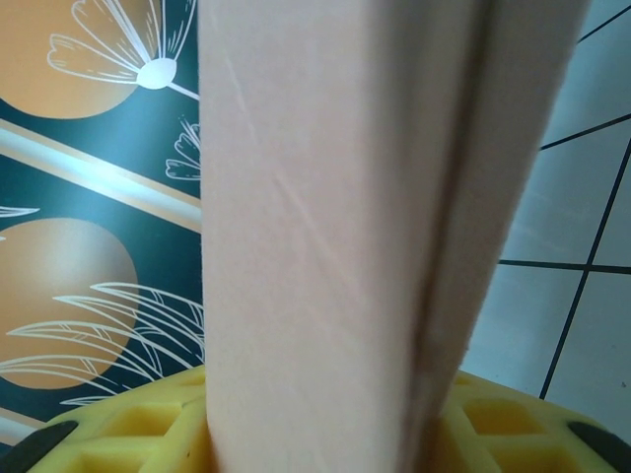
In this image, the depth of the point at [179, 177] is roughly 53.4 centimetres.
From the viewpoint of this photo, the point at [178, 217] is 53.3 centimetres away.
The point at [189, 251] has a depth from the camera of 53.3 centimetres.
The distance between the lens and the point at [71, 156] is 52.2 centimetres.
